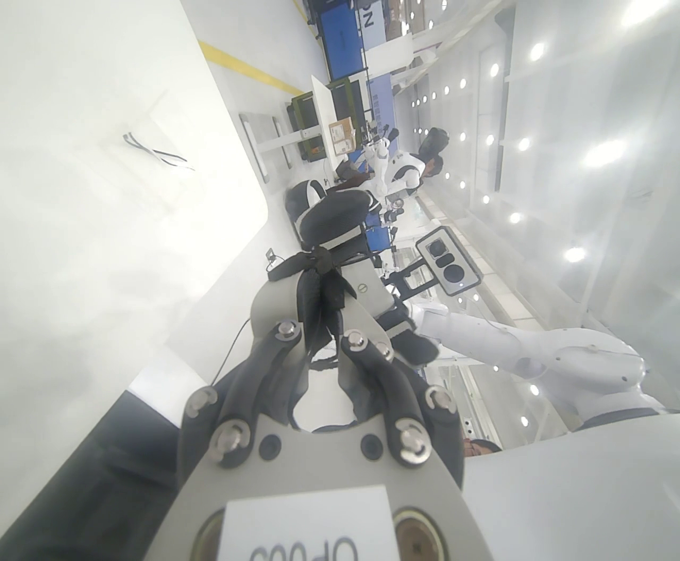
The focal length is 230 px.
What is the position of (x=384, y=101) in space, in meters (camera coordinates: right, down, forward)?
(1.330, -4.091, 5.465)

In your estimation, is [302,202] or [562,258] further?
[562,258]

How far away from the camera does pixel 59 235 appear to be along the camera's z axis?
19.2 cm

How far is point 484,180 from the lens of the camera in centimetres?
531.2

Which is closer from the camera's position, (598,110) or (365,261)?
(365,261)

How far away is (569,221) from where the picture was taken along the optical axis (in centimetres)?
377.8

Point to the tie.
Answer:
(284,269)

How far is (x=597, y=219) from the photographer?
342.0 cm

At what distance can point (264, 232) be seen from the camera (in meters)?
1.840

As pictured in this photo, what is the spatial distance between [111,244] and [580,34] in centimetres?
563.2

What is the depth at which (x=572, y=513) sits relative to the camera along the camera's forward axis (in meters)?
0.232

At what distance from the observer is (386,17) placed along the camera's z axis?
471.7 centimetres

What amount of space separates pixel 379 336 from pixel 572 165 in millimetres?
5335

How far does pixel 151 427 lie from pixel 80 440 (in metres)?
0.457

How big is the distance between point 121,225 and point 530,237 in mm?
5948

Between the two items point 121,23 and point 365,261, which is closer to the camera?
point 365,261

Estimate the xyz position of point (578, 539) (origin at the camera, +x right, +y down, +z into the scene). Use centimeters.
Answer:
(22.9, 23.8, 21.6)

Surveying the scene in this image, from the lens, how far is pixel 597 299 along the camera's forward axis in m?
3.638
